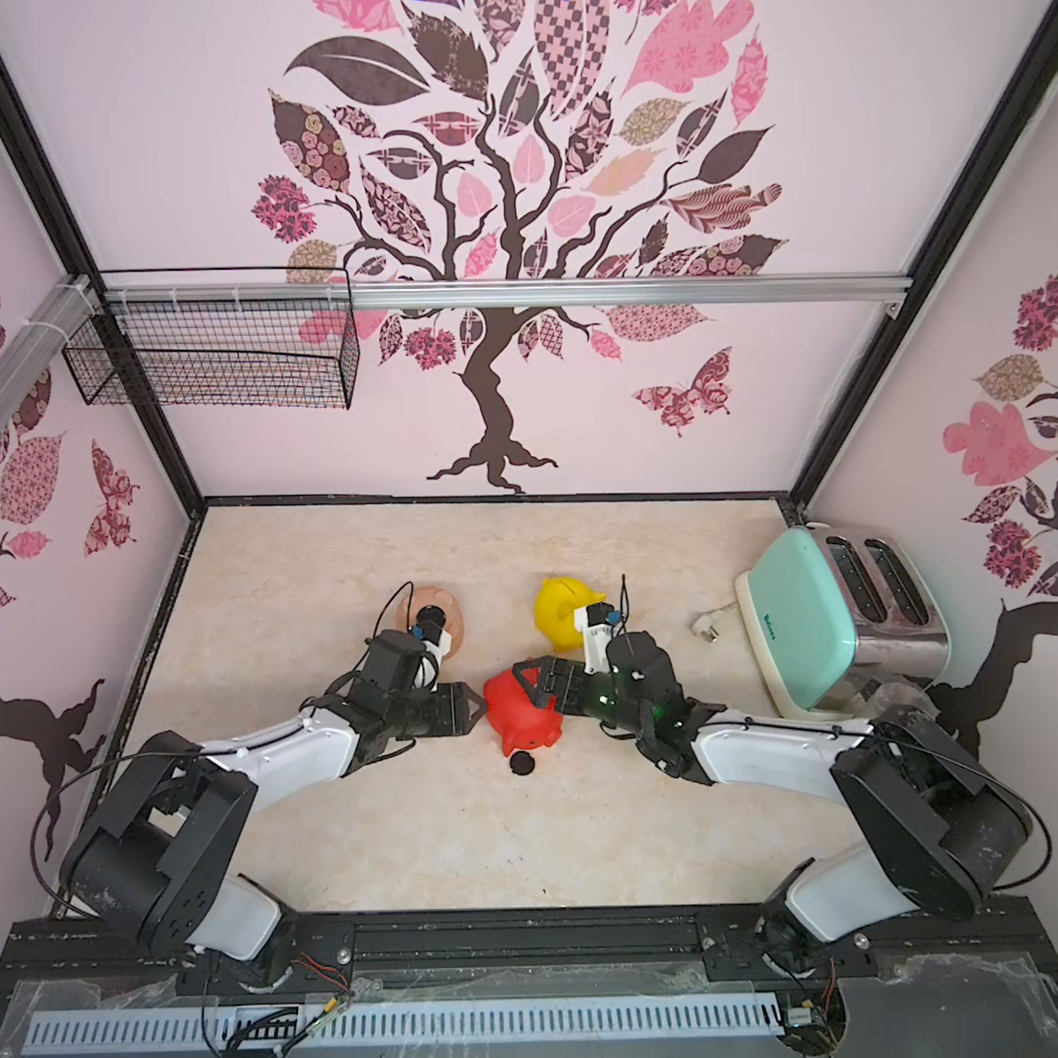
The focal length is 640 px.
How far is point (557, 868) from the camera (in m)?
0.818
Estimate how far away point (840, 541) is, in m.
0.937
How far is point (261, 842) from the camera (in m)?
0.846
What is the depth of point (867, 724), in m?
0.516
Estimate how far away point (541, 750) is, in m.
0.894
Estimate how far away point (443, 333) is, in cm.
102.2
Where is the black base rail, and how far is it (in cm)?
(711, 954), 74.4 cm
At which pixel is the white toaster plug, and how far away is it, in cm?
(705, 625), 102.9 cm
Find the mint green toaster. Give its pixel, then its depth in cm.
(834, 616), 84.8 cm
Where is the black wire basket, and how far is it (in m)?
(306, 358), 0.832 m
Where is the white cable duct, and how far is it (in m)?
(589, 1018), 0.712 m
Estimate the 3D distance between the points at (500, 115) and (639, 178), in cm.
20.0
